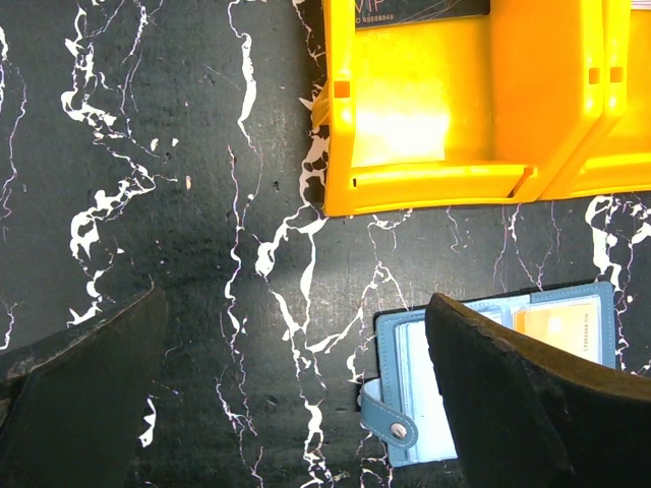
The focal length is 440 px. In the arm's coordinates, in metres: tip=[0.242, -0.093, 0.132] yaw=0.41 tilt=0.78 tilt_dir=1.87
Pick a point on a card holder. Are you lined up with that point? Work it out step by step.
Card holder: pixel (563, 315)
Where the gripper would land if lowered straight down: (275, 258)
Gap right in the image ≈ 0.181 m
Gap up in the image ≈ -0.037 m
Image right, in the arm's axes = (cos(yaw), sin(yaw)) = (cos(0.41), sin(0.41)) = (0.917, 0.399)
Image up, in the arm's axes = (-sin(yaw), cos(yaw)) = (-0.399, 0.917)
Move = gap right × image right + gap up × image up = 0.181 × (0.917, 0.399) + (-0.037) × (-0.399, 0.917) = (0.181, 0.038) m
Target = tip + move = (0.242, -0.093) + (0.181, 0.038) = (0.423, -0.055) m
Distance to move = √(0.181² + 0.038²) = 0.185 m
Lined up (within 0.02 m)? 0.185 ≥ 0.02, so no
